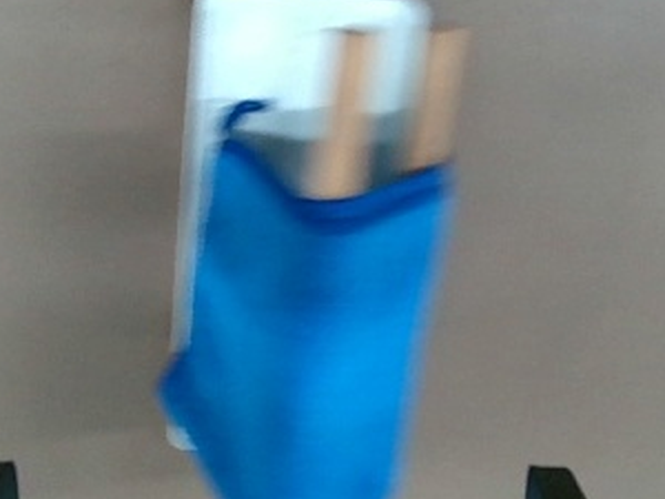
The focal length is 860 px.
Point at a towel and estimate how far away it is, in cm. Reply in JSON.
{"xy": [318, 340], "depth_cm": 30.8}
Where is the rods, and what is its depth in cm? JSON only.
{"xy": [355, 98], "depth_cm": 28.4}
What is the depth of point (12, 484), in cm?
15.1
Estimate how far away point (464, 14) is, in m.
0.425
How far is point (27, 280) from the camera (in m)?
0.410
